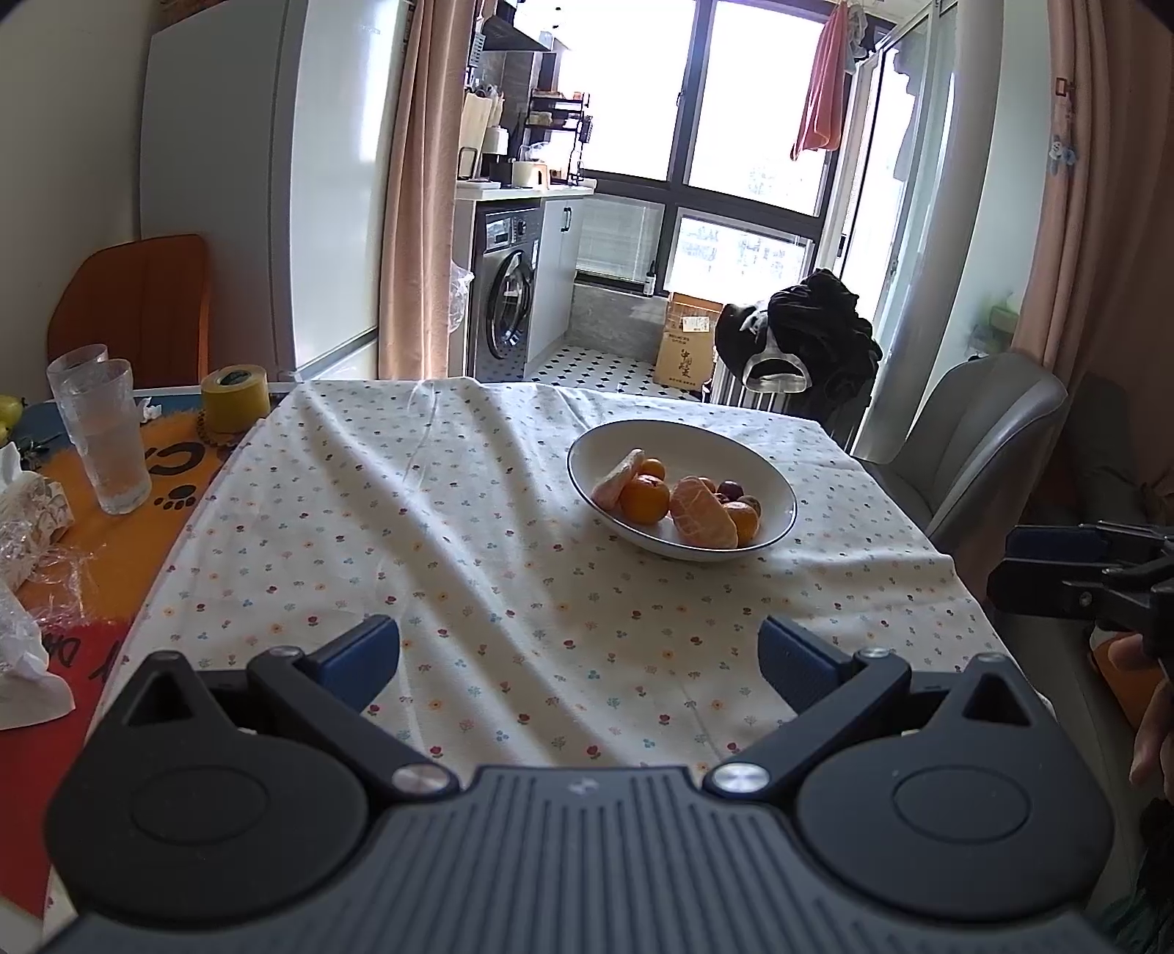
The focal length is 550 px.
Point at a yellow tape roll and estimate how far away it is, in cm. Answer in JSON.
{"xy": [234, 392], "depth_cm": 48.2}
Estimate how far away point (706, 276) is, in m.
2.81
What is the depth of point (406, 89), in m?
0.97
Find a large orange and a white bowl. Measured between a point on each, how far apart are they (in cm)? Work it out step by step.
Large orange: pixel (646, 498), depth ≈ 44.1 cm
White bowl: pixel (687, 448), depth ≈ 54.1 cm
Difference across the image ≈ 7.3 cm
Depth difference = 54.1 − 44.1 = 10.0 cm
Total distance = √(difference across the image² + depth difference²) = √(7.3² + 10.0²) = 12.4 cm
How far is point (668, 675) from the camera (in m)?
0.33
